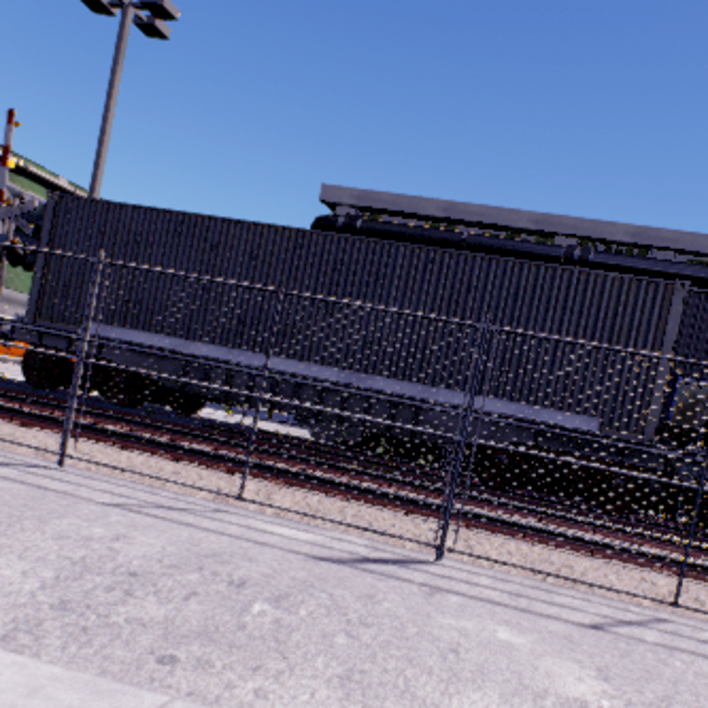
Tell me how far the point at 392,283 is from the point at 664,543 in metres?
6.44

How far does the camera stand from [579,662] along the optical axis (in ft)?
12.2

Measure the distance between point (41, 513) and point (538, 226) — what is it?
85.8ft

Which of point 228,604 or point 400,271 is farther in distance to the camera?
point 400,271

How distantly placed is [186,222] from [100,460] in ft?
23.5

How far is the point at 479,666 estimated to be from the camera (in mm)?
3562

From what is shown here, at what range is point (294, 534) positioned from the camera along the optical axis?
20.1 ft

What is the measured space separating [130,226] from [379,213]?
18807 millimetres

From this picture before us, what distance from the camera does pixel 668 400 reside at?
62.4 feet

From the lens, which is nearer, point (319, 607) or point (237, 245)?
point (319, 607)

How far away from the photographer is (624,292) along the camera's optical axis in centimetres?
1085

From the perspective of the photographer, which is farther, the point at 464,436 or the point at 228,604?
the point at 464,436

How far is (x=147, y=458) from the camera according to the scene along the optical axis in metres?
8.26

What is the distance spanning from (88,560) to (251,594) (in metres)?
1.11

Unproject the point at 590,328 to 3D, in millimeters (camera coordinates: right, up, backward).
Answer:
(3937, 404, -10994)

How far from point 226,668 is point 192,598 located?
72 centimetres

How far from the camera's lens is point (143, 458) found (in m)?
8.24

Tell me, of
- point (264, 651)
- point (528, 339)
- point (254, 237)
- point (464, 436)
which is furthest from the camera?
point (254, 237)

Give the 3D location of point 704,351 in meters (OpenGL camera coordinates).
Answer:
(10.31, 0.07, -18.88)

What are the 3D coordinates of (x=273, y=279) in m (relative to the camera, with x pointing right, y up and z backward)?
(-1.39, 1.28, -13.24)

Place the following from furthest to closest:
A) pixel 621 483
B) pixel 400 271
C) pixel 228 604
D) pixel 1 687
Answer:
1. pixel 400 271
2. pixel 621 483
3. pixel 228 604
4. pixel 1 687

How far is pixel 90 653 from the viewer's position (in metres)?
3.59

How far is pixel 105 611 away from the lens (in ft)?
13.0
